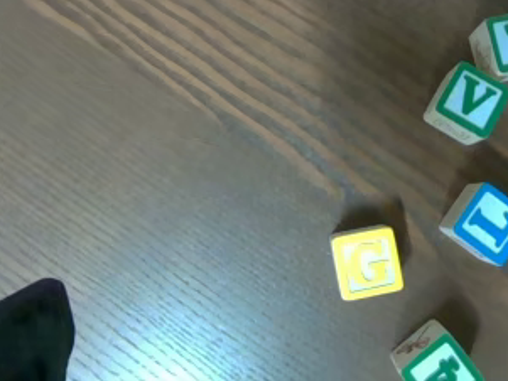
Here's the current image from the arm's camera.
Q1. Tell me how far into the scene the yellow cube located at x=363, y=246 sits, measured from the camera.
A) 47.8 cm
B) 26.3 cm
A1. B) 26.3 cm

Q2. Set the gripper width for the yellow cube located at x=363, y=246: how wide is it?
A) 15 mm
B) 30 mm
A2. B) 30 mm

